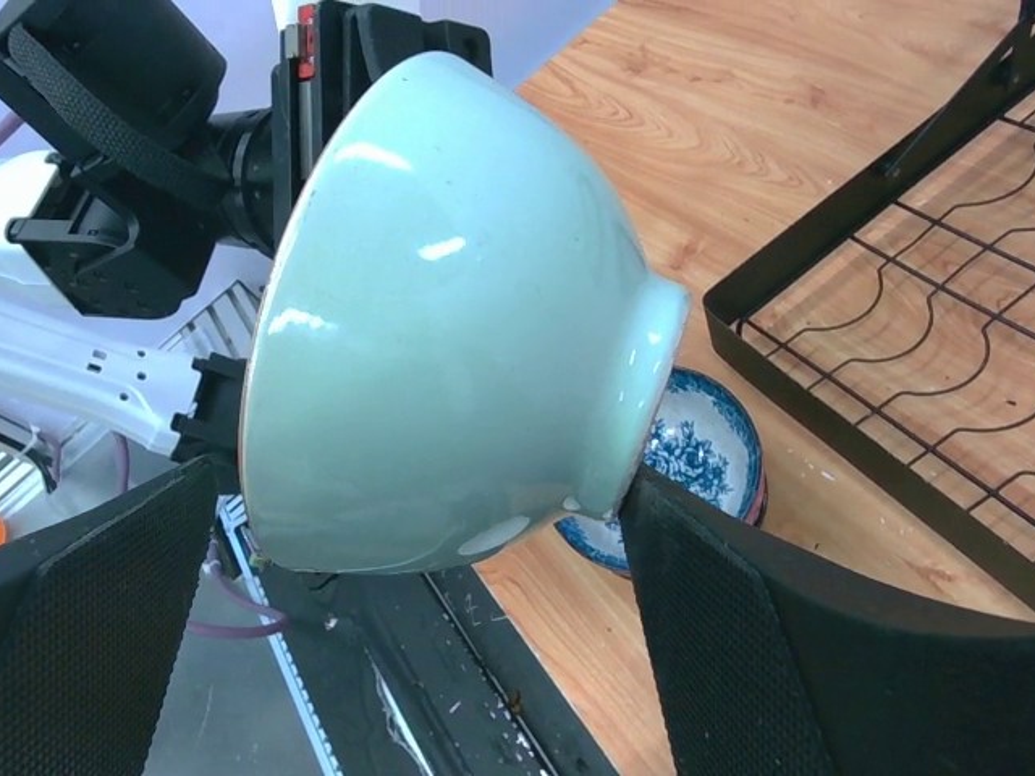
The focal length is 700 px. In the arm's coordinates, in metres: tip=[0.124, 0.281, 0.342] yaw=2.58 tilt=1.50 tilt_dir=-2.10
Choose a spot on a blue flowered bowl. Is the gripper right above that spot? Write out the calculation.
Blue flowered bowl: at (704, 453)
Spot straight below the gripper: (686, 729)
Error right in the picture ≈ 0.047 m
Error up in the picture ≈ 0.134 m
Picture right, in the arm's axes = (cos(yaw), sin(yaw)) = (cos(2.58), sin(2.58)) = (-0.846, 0.533)
Picture up, in the arm's axes = (-sin(yaw), cos(yaw)) = (-0.533, -0.846)
Move = error right · picture right + error up · picture up = 0.047 · (-0.846, 0.533) + 0.134 · (-0.533, -0.846) = (-0.111, -0.088) m
New position = tip + move = (0.124, 0.281) + (-0.111, -0.088) = (0.013, 0.193) m
Distance to move = √((-0.111)² + (-0.088)²) = 0.142 m
Lined up (within 0.02 m)? 0.142 ≥ 0.02, so no
